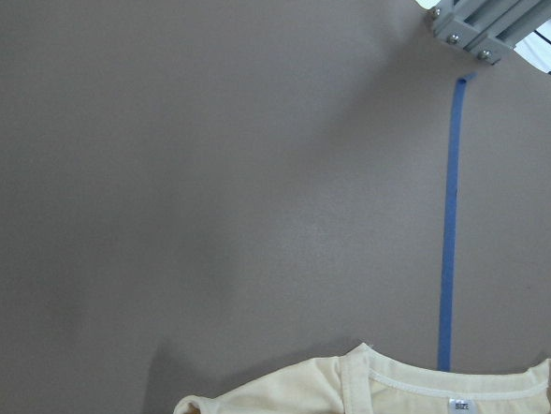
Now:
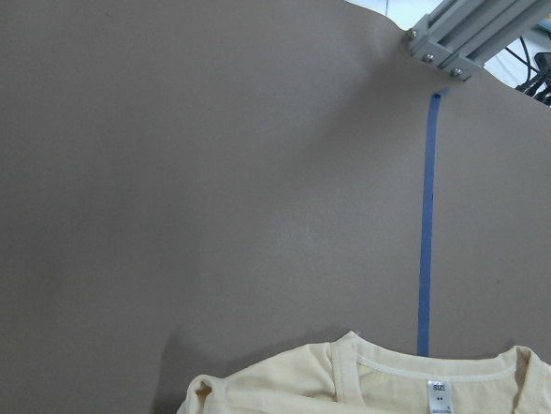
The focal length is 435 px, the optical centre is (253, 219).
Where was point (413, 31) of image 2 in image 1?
[436, 9]
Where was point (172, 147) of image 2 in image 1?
[165, 137]
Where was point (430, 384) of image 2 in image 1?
[452, 402]
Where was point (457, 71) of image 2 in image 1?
[485, 53]
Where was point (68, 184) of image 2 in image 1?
[47, 177]
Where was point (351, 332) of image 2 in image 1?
[363, 345]
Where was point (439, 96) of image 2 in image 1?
[464, 81]
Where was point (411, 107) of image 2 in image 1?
[433, 93]
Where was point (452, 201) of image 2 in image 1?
[478, 198]
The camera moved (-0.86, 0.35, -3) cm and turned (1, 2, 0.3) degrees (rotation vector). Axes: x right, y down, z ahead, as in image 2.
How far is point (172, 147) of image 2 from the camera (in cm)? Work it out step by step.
Match in image 1: (165, 137)
Lens distortion: small
With the camera's turn undone = (165, 137) rotated by (-1, -2, -0.3) degrees = (149, 145)
Parallax in x = 149 - 172 = -23 px
Pixels from centre = 149 - 253 = -104 px
Depth = (focal length * move right - pixels from centre * move ahead) / parallax = (435 * (-0.86) - (-104) * (-3)) / (-23) = (-374.1 - 312) / (-23) = -686.1 / (-23) = 29.8 cm
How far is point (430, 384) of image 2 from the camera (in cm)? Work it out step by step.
Match in image 1: (452, 402)
Lens distortion: small
With the camera's turn undone = (452, 402) rotated by (-1, -2, -0.3) degrees = (436, 407)
Parallax in y = 407 - 384 = 23 px
Pixels from centre = 407 - 219 = 188 px
Depth = (focal length * move down - pixels from centre * move ahead) / parallax = (435 * 0.35 - 188 * (-3)) / 23 = (152.25 - (-564)) / 23 = 716.25 / 23 = 31.1 cm
